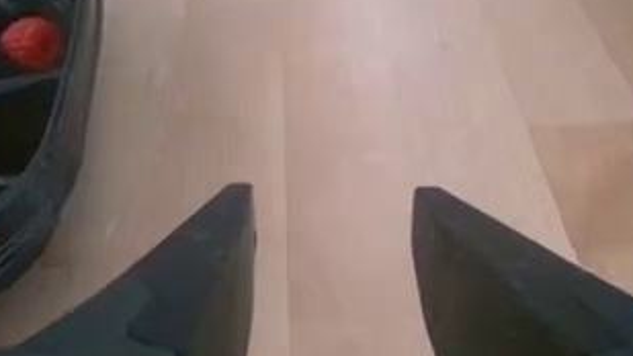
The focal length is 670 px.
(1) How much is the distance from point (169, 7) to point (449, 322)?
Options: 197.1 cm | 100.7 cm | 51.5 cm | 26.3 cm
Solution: 26.3 cm
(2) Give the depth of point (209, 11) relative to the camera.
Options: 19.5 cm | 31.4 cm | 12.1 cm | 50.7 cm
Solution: 31.4 cm
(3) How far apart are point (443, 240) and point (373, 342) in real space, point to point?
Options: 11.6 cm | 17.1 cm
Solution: 11.6 cm
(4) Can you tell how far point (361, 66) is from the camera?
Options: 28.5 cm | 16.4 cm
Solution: 28.5 cm
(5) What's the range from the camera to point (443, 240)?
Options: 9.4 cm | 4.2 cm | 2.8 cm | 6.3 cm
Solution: 9.4 cm
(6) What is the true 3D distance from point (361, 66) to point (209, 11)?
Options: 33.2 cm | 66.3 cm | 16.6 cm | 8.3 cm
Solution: 8.3 cm
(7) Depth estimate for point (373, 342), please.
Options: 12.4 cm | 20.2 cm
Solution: 20.2 cm
